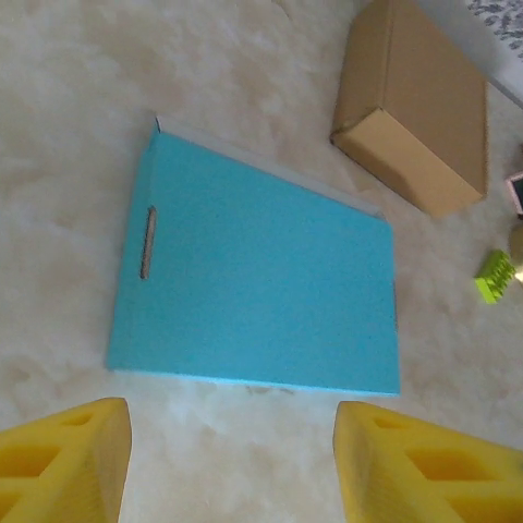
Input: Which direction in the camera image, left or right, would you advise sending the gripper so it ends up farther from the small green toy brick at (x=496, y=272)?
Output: left
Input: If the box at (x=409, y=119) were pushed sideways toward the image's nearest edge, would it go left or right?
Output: right
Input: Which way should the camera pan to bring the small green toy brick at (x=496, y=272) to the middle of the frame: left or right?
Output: right
